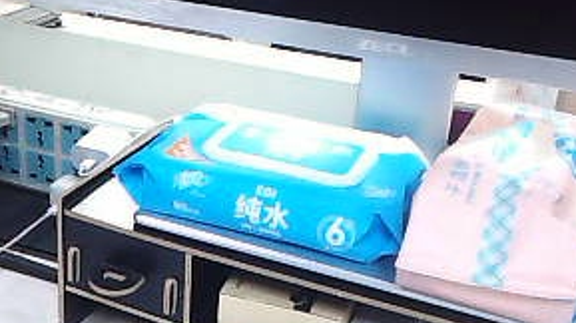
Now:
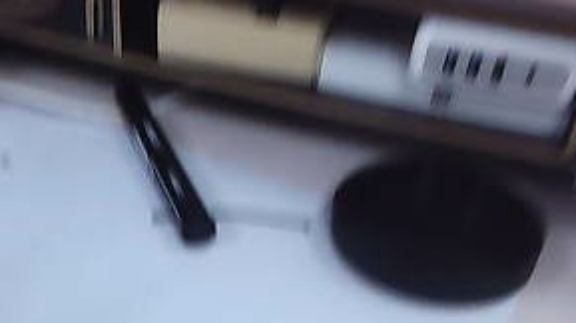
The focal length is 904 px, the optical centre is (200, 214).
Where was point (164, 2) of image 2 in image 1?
[224, 290]
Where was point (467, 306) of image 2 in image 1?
out of view
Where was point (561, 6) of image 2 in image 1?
out of view
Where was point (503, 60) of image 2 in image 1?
out of view
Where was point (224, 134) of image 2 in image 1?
out of view
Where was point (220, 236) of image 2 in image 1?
out of view
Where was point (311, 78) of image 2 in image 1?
out of view
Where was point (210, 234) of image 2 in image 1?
out of view
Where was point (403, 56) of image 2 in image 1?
out of view
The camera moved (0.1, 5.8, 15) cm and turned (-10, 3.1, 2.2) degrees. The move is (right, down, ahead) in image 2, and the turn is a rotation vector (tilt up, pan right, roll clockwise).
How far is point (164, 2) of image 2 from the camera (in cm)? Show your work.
Match in image 1: (224, 290)
Lens distortion: small
Corrected for the turn = (224, 290) rotated by (10, -3.1, -2.2) degrees = (175, 132)
Disparity in y = 132 − 2 = 130 px
Pixels from centre = 132 − 214 = -82 px
Depth = (focal length × move down − pixels from centre × move ahead) / disparity = (904 × 5.8 − (-82) × 15) / 130 = (5243.2 − (-1230)) / 130 = 6473.2 / 130 = 49.8 cm
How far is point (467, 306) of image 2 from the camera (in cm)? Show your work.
Match in image 1: out of view, so can't triangulate
Estimated depth ≈ 41.0 cm
